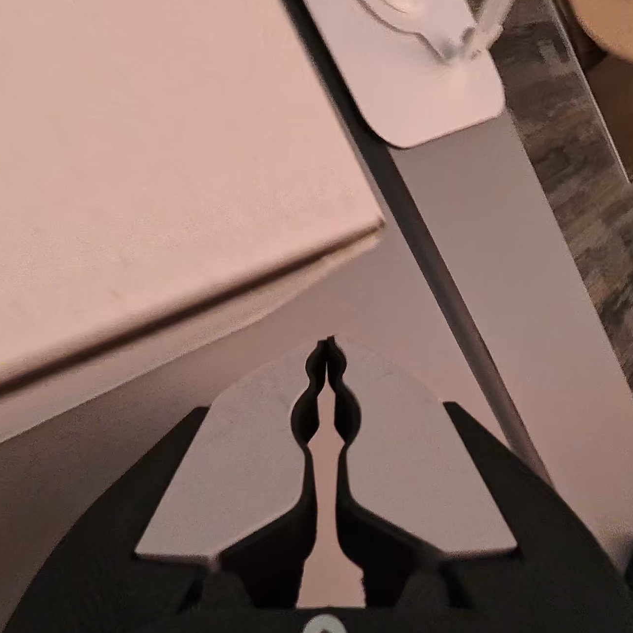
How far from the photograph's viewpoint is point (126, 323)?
3.04 inches

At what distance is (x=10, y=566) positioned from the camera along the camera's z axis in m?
0.134

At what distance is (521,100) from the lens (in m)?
1.793

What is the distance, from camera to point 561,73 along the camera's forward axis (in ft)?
6.652

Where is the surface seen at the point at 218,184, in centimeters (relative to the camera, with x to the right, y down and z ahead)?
(-2.1, -2.7, 9.2)

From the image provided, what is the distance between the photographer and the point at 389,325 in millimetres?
241

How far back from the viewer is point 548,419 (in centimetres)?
29.2

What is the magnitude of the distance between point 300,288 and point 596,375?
0.331m

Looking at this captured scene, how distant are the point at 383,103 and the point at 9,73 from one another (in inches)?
9.57

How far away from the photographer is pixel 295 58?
4.33 inches

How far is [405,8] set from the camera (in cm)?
30.2

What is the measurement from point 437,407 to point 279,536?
4.8 cm

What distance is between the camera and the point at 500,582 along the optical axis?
0.053 metres

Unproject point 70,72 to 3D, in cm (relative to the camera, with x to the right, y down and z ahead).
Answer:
(-4.5, -4.4, 8.3)

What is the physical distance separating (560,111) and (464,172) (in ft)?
6.906

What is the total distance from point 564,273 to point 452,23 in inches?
8.57

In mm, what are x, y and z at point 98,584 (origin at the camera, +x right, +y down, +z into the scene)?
(-33, 41, 57)
